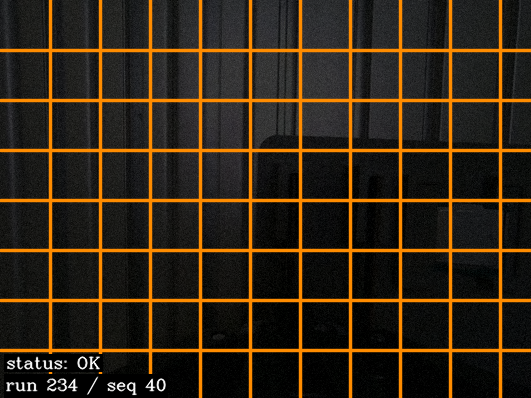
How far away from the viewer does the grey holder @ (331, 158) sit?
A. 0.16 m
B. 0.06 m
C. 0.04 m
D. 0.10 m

A

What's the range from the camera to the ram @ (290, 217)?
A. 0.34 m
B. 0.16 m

B

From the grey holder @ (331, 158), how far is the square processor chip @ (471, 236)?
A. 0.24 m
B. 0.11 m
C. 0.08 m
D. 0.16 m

C

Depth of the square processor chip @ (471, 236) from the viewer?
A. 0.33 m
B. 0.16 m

B

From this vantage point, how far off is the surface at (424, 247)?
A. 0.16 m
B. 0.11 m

A

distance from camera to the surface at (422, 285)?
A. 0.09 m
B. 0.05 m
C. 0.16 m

C

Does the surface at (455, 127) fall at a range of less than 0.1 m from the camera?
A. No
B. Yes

A

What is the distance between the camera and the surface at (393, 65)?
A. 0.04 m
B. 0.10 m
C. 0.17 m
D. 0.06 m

C

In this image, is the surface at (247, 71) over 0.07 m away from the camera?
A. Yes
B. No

A

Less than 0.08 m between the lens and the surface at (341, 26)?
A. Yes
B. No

B

